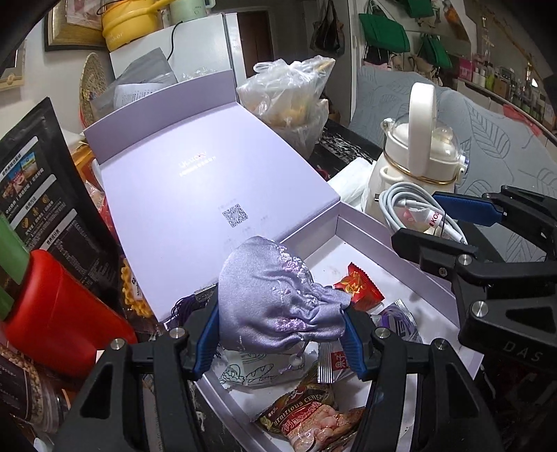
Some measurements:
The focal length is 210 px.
Report the depth value at the spot at <311, 111>.
A: 33.3 cm
B: 96.5 cm
C: 56.7 cm
A

What's the distance from my viewpoint to the spot at <252, 128>?
A: 25.4 cm
B: 14.0 cm
A

Need the farther of the spot at <276, 386> and the spot at <458, 233> from the camera.
A: the spot at <458, 233>
B: the spot at <276, 386>
B

Assess if the spot at <157, 171> is at a larger distance from the camera than the spot at <342, 98>.
A: No
B: Yes
A

Find the depth of the spot at <175, 232>.
A: 4.4 cm
B: 18.1 cm
C: 8.9 cm
B

How distant is the spot at <175, 232> from the spot at <252, 128>?
A: 32.4 cm
B: 16.7 cm
C: 8.6 cm
B

